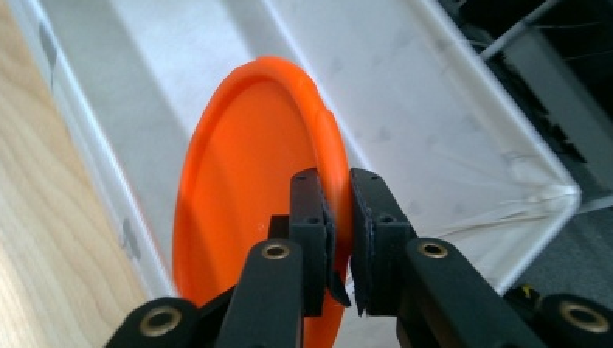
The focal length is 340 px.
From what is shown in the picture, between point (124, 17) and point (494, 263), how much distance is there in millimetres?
441

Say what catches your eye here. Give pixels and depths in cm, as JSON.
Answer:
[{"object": "orange plate", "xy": [249, 188], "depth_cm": 19.6}]

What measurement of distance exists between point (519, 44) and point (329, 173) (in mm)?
1584

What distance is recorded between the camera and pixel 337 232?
3.69 inches

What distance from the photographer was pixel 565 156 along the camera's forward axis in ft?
5.358

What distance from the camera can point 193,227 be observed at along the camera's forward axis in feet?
0.773

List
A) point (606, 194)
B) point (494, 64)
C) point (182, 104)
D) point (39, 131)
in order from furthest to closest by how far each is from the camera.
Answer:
point (494, 64)
point (606, 194)
point (182, 104)
point (39, 131)

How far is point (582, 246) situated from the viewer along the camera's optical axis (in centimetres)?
147.2

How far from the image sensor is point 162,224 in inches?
12.43

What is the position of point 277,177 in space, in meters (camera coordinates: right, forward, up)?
(-0.015, 0.178, -0.002)

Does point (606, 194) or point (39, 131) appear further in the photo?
point (606, 194)

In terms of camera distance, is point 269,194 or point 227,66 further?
point 227,66

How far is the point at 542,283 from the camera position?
52.03 inches

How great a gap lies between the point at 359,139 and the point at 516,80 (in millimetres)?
1624

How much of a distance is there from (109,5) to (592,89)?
1.562 m

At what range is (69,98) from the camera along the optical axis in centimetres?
15.0

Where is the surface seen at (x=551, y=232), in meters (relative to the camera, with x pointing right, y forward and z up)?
(0.176, 0.240, -0.042)

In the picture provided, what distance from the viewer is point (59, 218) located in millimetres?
288
